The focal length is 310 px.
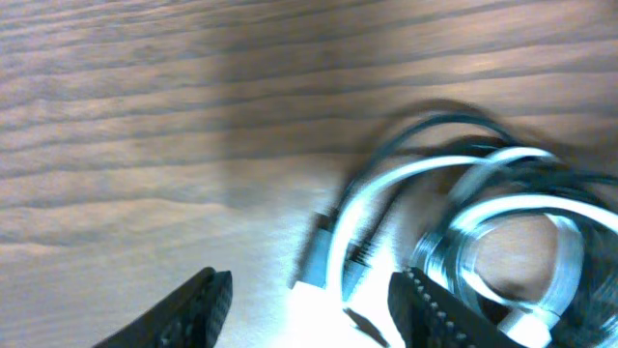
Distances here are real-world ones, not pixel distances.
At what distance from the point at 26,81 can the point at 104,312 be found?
0.379ft

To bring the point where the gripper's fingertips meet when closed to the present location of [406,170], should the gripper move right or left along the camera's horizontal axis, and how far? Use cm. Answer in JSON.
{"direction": "right", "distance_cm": 4.4}

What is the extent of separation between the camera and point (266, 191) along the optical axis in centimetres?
14.6

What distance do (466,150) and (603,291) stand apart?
0.296ft

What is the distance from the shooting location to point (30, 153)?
0.146 meters

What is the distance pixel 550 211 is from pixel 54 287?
9.41 inches

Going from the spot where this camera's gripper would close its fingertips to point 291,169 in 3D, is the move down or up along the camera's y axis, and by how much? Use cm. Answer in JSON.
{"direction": "up", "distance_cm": 3.6}

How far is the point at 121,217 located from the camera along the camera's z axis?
5.87 inches

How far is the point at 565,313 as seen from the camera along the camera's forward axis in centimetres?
14.7

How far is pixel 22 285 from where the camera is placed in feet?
0.508

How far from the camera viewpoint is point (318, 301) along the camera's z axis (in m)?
0.153

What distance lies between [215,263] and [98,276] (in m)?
0.059

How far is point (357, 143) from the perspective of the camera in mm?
142

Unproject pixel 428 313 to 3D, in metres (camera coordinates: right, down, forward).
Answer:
(0.025, 0.030, 0.067)

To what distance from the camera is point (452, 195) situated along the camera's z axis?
5.68 inches

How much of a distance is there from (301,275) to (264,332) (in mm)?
36

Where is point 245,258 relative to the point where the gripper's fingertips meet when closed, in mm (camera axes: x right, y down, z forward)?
(-31, 7, 55)

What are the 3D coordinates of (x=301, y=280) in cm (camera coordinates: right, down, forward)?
(-0.5, 5.1, 15.2)

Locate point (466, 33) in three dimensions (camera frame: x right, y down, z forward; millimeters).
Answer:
(68, -61, 135)

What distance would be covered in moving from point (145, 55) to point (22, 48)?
5.6 cm

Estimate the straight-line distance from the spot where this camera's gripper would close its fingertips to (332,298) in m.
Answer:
0.064

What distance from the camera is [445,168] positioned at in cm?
14.3
